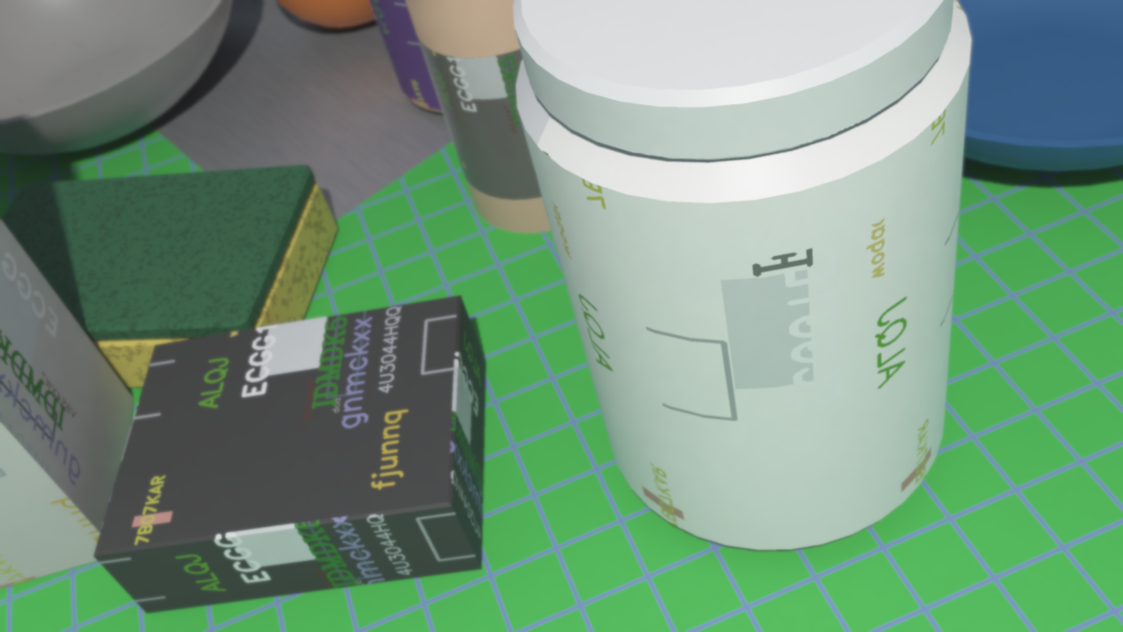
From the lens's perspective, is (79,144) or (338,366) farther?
(79,144)

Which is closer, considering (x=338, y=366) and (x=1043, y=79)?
(x=338, y=366)

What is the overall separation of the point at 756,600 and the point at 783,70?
5.61 inches

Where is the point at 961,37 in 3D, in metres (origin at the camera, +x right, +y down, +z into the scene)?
(0.075, -0.052, 0.214)

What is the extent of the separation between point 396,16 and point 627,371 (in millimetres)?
211

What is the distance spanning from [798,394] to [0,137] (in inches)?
13.08

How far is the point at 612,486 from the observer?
12.19 inches

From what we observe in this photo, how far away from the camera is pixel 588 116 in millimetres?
203

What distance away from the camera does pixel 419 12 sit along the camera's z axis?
13.19 inches

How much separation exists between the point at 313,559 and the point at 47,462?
75 mm

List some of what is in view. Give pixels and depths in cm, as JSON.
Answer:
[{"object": "box", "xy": [302, 459], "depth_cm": 29.6}]

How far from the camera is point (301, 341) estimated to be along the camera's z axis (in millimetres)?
326

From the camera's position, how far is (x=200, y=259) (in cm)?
36.3

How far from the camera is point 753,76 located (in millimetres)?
189

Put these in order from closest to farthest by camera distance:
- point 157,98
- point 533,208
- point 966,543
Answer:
1. point 966,543
2. point 533,208
3. point 157,98

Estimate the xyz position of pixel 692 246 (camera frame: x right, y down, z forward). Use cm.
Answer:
(2.4, -1.3, 20.9)

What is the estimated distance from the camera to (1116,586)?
263 mm

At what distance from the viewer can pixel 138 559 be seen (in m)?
0.291
